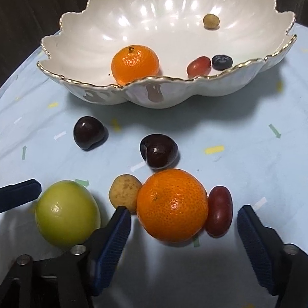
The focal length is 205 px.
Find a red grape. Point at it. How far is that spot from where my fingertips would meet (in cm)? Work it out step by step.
Where the fingertips would meet: pixel (185, 211), depth ≈ 12.9 cm
Red grape: pixel (219, 212), depth ≈ 12.4 cm
Forward = object depth - fingertip depth = 12.4 - 12.9 = -0.5 cm
Right of the fingertips ≈ 2.1 cm
Down from the fingertips ≈ 0.0 cm
Total distance = sqrt(forward^2 + right^2 + down^2) = sqrt((-0.5)^2 + 2.1^2 + 0.0^2) = 2.2 cm
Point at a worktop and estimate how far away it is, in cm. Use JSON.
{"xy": [297, 159], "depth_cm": 15.1}
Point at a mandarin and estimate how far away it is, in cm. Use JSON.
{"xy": [172, 205], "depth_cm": 11.0}
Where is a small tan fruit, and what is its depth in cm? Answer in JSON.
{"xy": [125, 194], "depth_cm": 12.9}
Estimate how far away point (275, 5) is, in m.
0.182
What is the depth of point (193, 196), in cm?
11.3
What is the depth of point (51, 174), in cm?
16.1
